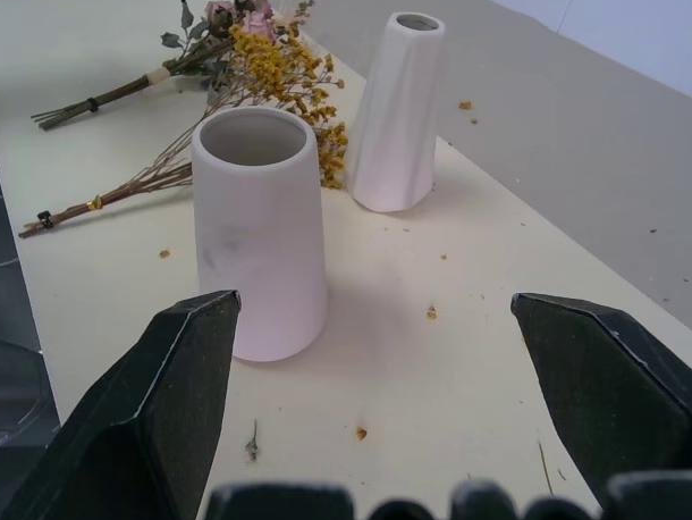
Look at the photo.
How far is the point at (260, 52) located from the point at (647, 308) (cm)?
36.8 cm
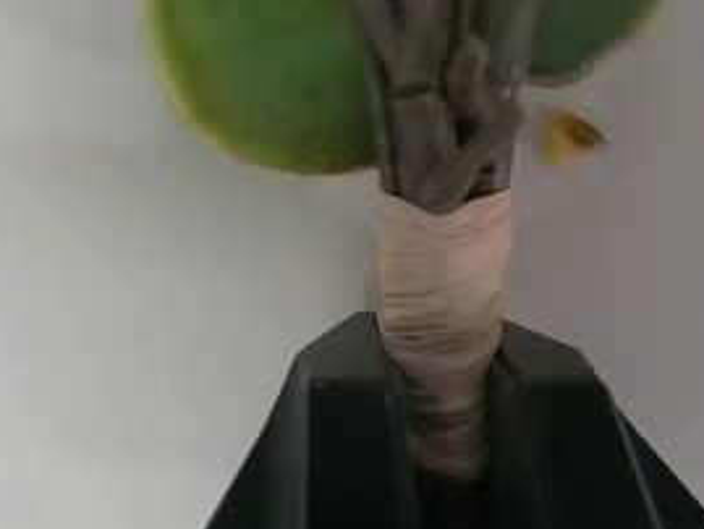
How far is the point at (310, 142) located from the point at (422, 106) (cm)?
1.0 cm
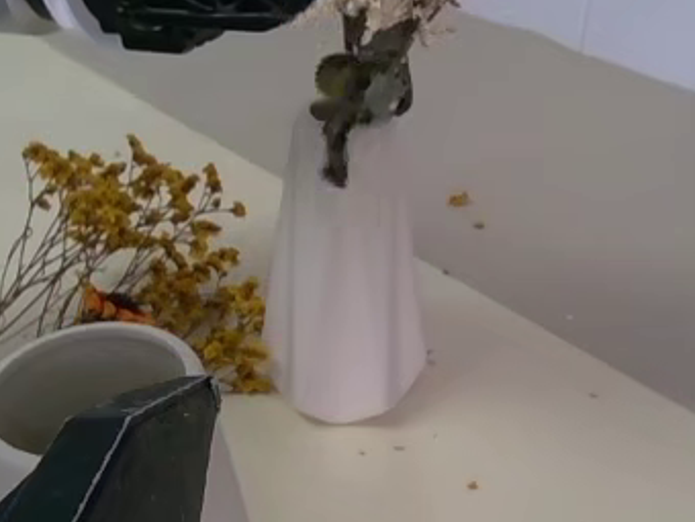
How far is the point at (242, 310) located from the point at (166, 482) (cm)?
32.4 cm
